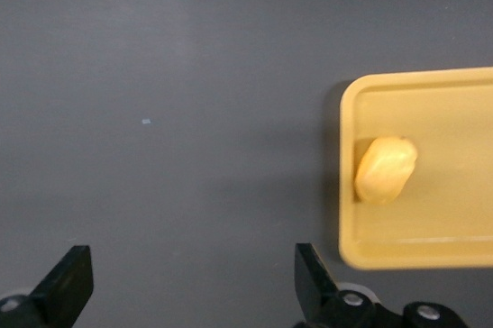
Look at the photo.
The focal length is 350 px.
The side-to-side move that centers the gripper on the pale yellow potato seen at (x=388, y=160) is 21.8cm right.
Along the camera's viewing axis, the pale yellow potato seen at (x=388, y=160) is 42.0cm out.
